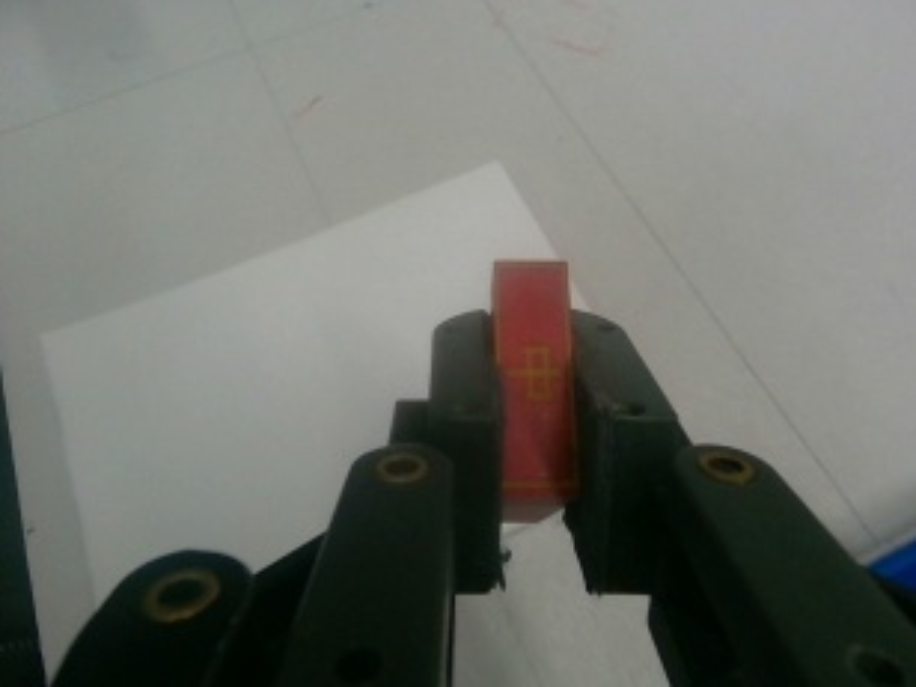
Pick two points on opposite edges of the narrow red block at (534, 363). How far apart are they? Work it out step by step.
Physical span ≈ 3.7 cm
Edges: (528, 264), (544, 519)
Apparent span = sqrt((544 - 528)^2 + (519 - 264)^2) = 256 px
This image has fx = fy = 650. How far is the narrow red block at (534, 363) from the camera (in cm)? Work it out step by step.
Depth = focal length * physical span / apparent span = 650 * 3.7 / 256 = 9.4 cm
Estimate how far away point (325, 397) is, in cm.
18.1
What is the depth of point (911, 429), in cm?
17.4
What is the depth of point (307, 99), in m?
0.235
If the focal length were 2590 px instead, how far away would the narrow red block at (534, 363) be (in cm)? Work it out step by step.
Depth = focal length * physical span / apparent span = 2590 * 3.7 / 256 = 37.4 cm
